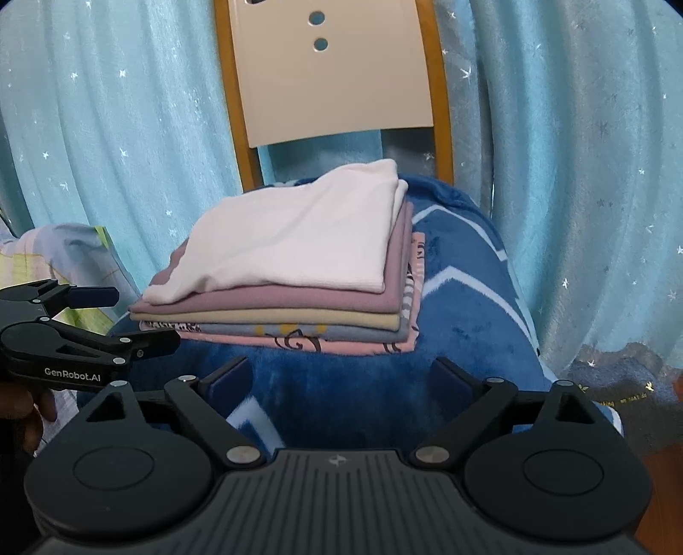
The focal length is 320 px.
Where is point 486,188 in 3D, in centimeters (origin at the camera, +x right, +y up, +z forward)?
(27.7, 20.5, 55.0)

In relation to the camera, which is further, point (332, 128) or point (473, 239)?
point (332, 128)

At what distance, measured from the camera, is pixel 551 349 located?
0.553 meters

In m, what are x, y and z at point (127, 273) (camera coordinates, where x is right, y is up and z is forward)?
(-0.548, 0.054, 0.678)

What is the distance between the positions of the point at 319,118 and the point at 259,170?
16.6 cm

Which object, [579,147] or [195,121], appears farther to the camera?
[195,121]

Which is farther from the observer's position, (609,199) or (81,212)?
(81,212)

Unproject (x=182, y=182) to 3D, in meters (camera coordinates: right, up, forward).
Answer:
(-0.353, 0.249, 0.611)

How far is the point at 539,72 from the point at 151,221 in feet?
2.744

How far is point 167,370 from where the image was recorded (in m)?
0.258

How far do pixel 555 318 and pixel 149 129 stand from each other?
918 millimetres

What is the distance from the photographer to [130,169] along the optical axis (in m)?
0.567

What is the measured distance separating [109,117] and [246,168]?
37.8cm

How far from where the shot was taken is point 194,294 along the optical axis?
26.9cm

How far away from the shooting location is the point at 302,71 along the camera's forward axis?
46.7 cm

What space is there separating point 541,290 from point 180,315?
0.630 meters

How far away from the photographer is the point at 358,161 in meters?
0.581

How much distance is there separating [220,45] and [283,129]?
232 millimetres

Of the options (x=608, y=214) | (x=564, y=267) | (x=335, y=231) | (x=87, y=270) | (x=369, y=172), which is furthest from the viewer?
(x=87, y=270)

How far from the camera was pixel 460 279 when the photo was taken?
0.309 m

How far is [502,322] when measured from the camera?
0.257 metres

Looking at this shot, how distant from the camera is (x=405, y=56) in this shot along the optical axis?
417 mm

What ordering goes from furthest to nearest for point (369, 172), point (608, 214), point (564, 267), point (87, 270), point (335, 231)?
point (87, 270) → point (564, 267) → point (608, 214) → point (369, 172) → point (335, 231)
